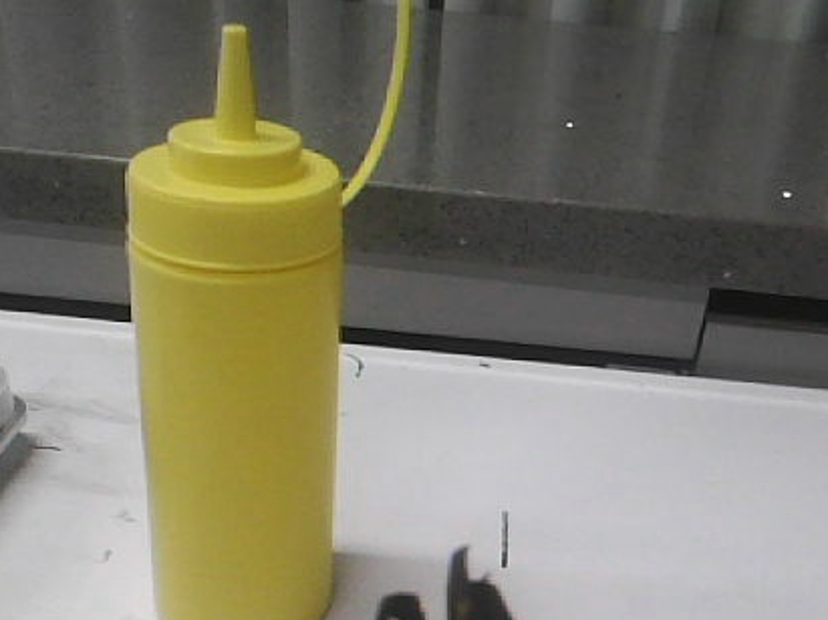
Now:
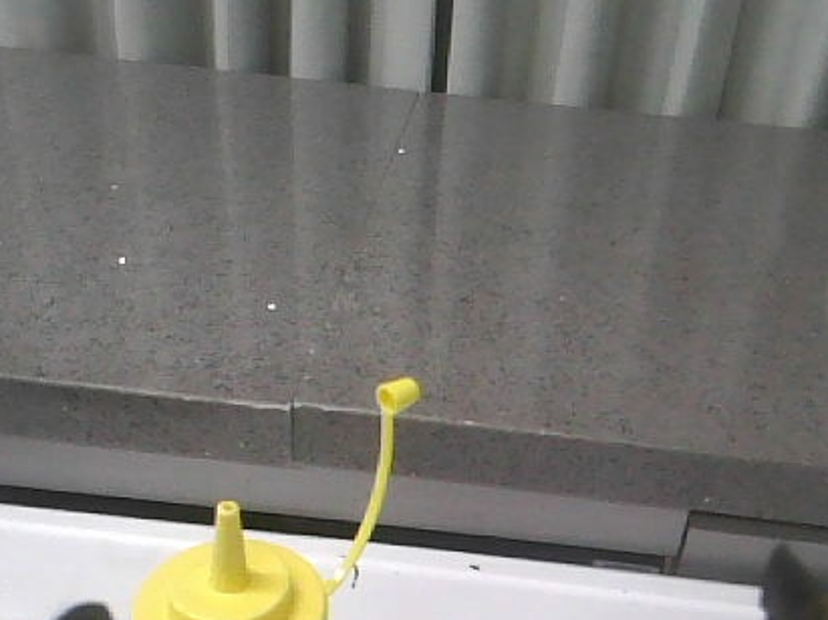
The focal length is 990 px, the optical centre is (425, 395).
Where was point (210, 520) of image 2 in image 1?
hidden
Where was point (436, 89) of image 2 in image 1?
[432, 8]
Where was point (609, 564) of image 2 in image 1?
[623, 366]
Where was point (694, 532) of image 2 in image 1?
[711, 327]
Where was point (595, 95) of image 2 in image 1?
[592, 13]
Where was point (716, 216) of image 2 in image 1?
[720, 86]
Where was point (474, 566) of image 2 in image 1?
[484, 364]
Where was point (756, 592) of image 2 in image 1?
[777, 388]
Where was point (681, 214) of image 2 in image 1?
[685, 83]
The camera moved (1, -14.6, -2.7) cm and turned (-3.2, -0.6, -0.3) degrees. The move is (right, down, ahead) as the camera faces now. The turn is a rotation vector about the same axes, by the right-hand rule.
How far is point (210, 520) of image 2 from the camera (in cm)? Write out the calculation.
In image 1: hidden, so can't triangulate
Depth ≈ 58.3 cm
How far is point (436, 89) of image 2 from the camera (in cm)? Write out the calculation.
In image 1: (432, 8)
Lens distortion: small
Without the rotation = (432, 8) rotated by (3.2, 0.6, 0.3) degrees = (445, -57)
Disparity in y = -57 - 89 = -146 px
Pixels from centre = -57 - 395 = -452 px
Depth = (focal length * move down - pixels from centre * move ahead) / disparity = (990 * (-14.6) - (-452) * (-2.7)) / (-146) = (-14454 - 1220.4) / (-146) = -15674.4 / (-146) = 107.4 cm
